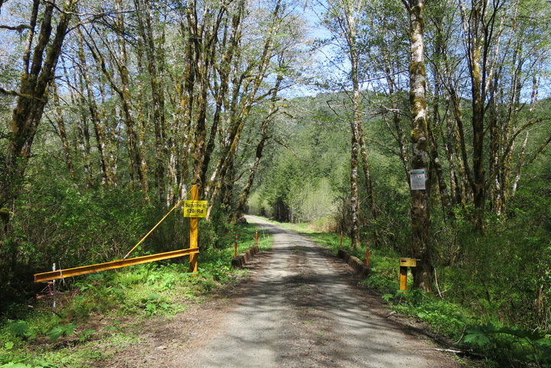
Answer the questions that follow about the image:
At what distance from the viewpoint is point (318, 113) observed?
16311 millimetres

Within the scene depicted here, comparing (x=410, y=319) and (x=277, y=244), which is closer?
(x=410, y=319)

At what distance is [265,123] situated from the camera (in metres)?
19.8

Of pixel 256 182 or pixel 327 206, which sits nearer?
pixel 327 206

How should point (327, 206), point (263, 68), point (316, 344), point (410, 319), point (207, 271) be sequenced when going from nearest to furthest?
point (316, 344)
point (410, 319)
point (207, 271)
point (263, 68)
point (327, 206)

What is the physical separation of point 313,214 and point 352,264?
107 ft

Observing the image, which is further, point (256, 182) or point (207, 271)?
point (256, 182)

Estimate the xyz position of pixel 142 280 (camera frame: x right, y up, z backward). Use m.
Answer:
(-2.84, -2.05, -6.82)

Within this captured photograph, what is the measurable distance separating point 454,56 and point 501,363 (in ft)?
43.6

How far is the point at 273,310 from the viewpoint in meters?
5.90

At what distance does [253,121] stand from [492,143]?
1289 cm

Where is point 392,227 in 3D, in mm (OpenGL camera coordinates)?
(5066, -1850, -13717)

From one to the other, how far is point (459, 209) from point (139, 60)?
13.9 meters

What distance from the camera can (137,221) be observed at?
7843 millimetres

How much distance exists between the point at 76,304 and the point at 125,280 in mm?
1408

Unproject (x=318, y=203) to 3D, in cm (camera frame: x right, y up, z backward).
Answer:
(571, -254, -4257)

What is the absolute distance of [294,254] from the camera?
14.2m

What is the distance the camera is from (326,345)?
4223 millimetres

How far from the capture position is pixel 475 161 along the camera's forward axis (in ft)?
31.8

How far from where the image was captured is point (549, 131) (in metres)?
21.6

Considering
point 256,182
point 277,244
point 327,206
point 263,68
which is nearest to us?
point 263,68

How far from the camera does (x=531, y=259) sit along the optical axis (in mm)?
6617

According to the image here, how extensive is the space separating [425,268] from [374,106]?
802 cm
